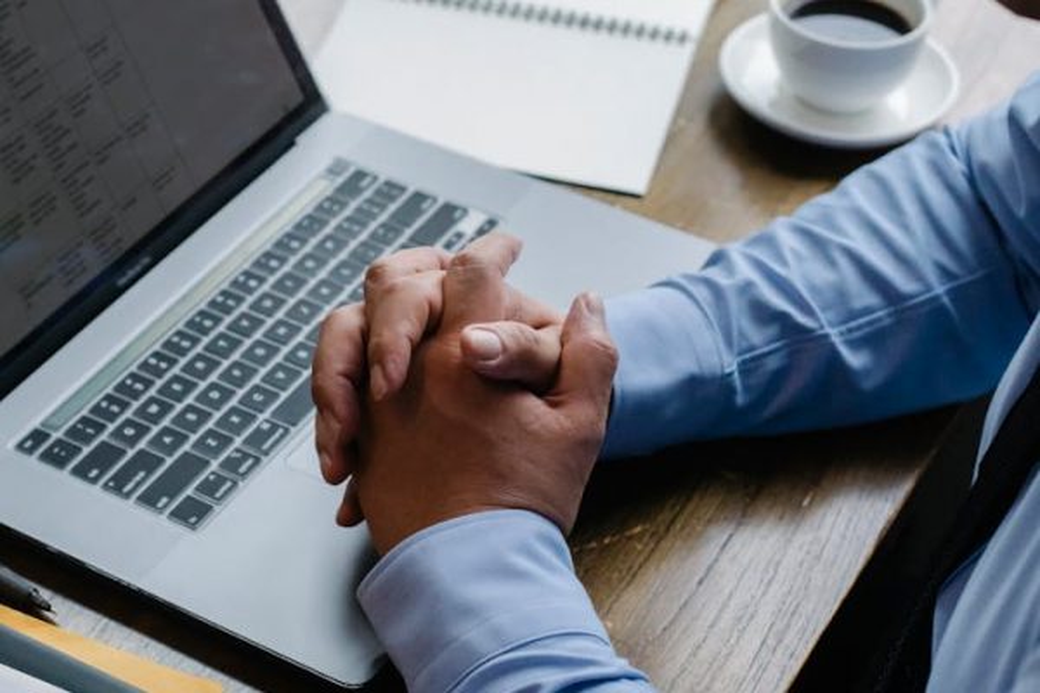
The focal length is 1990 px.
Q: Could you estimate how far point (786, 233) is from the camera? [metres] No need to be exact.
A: Approx. 1.10 metres
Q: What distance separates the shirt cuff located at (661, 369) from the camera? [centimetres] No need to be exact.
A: Approx. 104 centimetres
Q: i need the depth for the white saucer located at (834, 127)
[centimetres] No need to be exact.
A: Approx. 122 centimetres
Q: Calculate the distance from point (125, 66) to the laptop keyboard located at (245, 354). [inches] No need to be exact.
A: Approx. 7 inches
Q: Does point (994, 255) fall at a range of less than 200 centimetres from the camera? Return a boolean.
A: True
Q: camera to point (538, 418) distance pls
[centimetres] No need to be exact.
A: Approx. 97 centimetres
